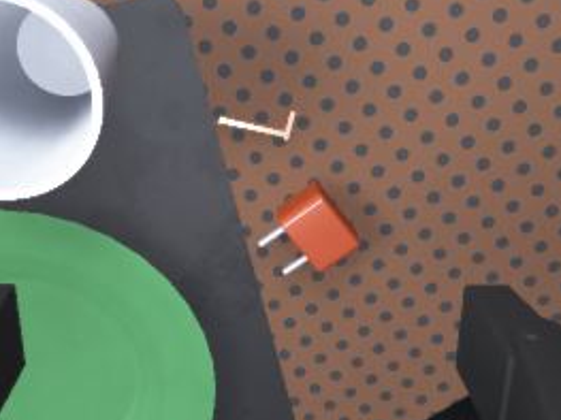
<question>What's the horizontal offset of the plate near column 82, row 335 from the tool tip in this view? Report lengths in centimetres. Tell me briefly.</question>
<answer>Roughly 8.2 cm to the left for the plate.</answer>
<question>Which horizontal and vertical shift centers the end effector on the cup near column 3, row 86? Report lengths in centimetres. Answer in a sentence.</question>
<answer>Translate 9.8 cm to the left and 2.6 cm up.</answer>
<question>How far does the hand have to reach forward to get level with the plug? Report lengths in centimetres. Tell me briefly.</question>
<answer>Roughly 15.0 cm ahead of the tips.</answer>
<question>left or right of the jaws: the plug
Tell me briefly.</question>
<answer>Right, no doubt.</answer>
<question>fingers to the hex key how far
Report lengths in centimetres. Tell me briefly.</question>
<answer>Close to 16.6 cm.</answer>
